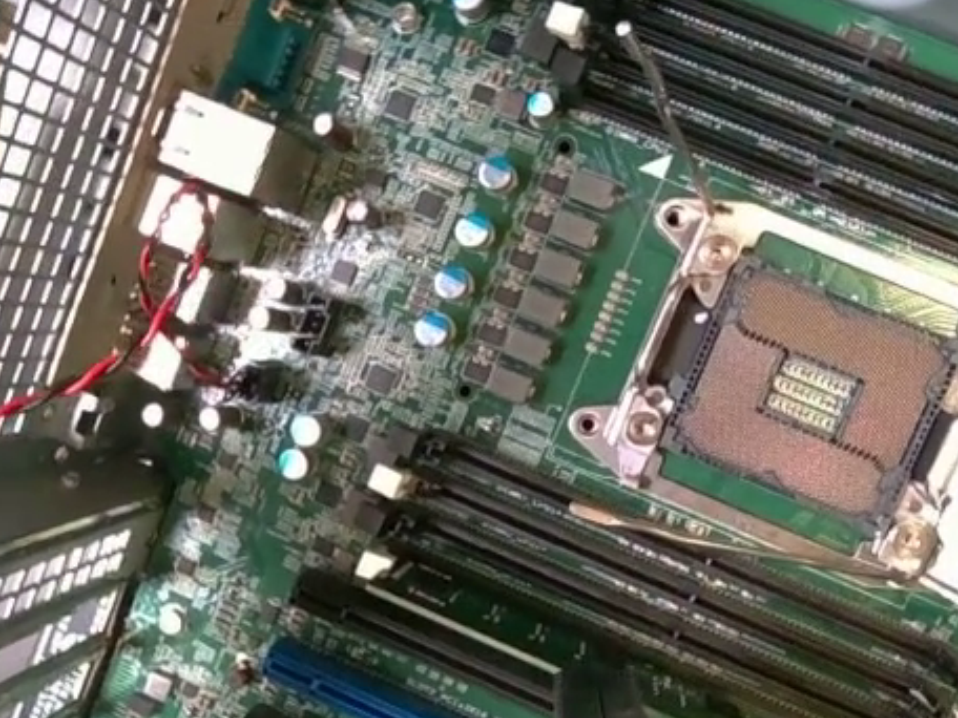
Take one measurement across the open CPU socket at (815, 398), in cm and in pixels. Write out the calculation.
Physical size: about 7.7 cm
Edge pixels: (757, 540), (877, 251)
Apparent size = sqrt((877 - 757)^2 + (540 - 251)^2) = 313 px
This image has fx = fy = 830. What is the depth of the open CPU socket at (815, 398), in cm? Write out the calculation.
Distance = focal length * physical size / apparent size = 830 * 7.7 / 313 = 20.4 cm
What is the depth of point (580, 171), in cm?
20.2
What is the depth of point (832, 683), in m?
0.204
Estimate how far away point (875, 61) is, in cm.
19.6
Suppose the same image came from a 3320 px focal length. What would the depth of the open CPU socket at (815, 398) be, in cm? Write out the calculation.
Distance = focal length * physical size / apparent size = 3320 * 7.7 / 313 = 81.7 cm
